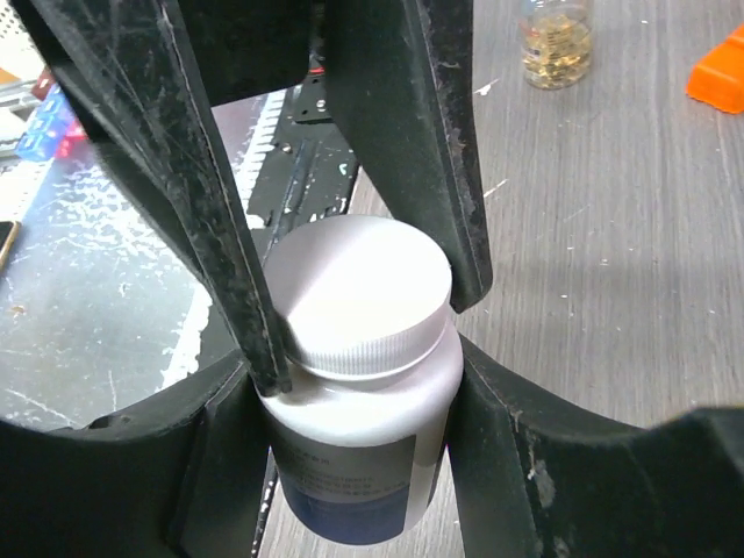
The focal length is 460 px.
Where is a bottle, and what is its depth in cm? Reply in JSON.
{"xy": [556, 26], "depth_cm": 31.3}
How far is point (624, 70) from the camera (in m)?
0.342
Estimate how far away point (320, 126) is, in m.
0.440
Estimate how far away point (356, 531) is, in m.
0.116
